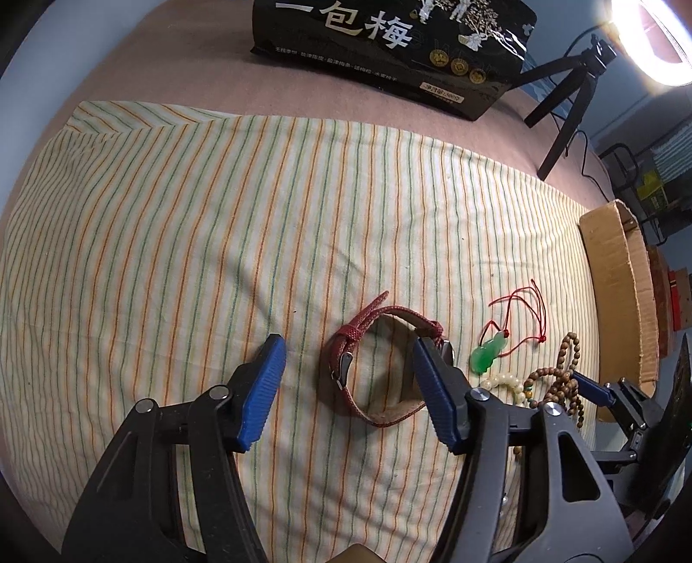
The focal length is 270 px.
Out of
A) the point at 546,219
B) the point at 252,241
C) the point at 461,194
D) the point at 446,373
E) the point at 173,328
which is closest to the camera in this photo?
the point at 446,373

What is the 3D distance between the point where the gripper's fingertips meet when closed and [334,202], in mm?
78

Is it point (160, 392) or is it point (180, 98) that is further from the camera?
point (180, 98)

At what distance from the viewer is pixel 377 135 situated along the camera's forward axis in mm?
172

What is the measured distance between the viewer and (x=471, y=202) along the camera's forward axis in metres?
0.180

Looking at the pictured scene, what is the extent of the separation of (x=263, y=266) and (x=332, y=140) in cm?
9.6

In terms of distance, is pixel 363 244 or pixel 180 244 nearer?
pixel 180 244

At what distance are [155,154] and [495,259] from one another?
24.2 cm

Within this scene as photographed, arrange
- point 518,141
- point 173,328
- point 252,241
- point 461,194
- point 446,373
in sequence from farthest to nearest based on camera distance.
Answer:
1. point 518,141
2. point 461,194
3. point 252,241
4. point 173,328
5. point 446,373

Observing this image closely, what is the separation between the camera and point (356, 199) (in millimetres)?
153

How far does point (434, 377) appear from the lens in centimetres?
8.3

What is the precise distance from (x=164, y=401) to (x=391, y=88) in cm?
28.4

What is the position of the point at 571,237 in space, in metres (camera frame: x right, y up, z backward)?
(0.256, 0.040, -0.220)

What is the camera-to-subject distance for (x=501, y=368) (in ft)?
0.494

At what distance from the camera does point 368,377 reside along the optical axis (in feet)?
0.422

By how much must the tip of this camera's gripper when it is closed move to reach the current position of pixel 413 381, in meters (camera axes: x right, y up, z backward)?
(0.037, -0.024, -0.003)

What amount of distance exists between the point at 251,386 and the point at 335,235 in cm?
9.1

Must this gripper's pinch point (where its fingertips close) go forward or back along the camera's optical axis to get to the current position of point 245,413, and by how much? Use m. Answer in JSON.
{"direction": "back", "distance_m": 0.064}

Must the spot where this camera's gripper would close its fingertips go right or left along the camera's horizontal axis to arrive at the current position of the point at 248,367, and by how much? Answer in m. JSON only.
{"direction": "left", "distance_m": 0.036}

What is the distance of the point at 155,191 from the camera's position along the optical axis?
0.120m

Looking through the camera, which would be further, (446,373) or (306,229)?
(306,229)

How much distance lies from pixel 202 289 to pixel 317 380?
2.80 inches

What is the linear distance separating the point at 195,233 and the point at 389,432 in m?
0.146

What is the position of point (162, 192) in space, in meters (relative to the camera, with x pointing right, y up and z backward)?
(-0.105, 0.046, -0.121)

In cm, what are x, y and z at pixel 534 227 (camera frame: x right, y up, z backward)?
(17.1, 4.2, -19.7)

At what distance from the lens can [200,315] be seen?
0.114 meters

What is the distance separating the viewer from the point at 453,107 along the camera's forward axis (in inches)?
8.29
